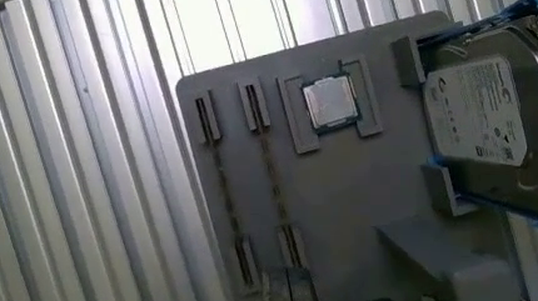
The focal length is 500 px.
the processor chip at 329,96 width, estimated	1.3 in
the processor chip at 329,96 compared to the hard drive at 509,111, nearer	the hard drive
